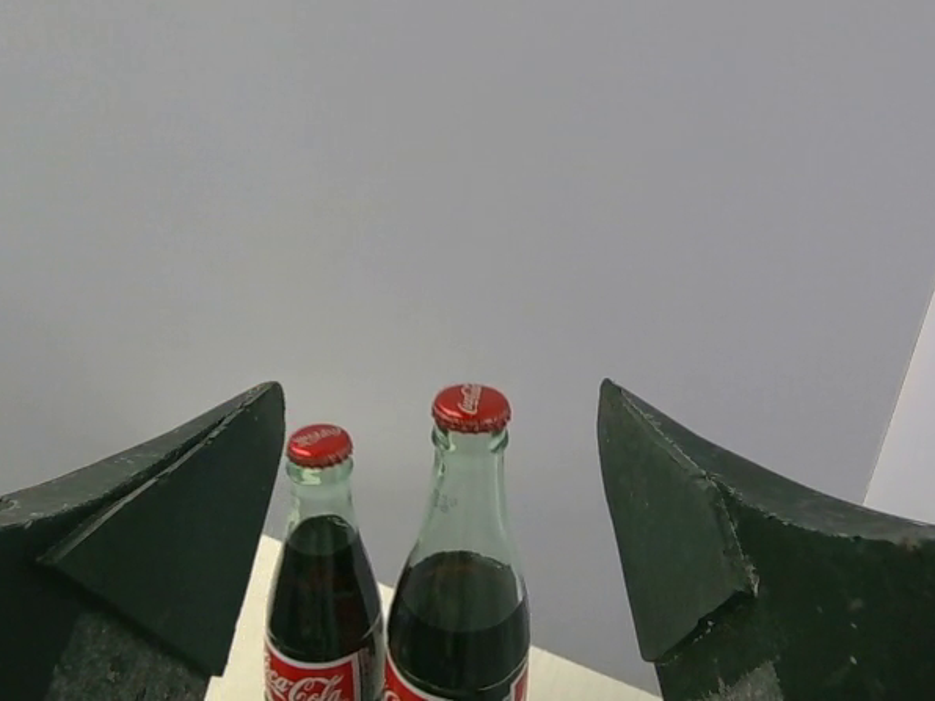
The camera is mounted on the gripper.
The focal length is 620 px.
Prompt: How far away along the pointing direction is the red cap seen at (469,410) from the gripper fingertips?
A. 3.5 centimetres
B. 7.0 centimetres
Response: A

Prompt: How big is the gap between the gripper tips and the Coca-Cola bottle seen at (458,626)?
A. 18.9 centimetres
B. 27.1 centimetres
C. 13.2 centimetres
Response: C

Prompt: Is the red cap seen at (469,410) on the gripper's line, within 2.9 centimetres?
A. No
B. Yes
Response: A

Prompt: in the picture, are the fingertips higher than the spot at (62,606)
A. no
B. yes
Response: B

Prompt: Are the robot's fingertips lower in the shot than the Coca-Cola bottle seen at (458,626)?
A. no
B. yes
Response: A

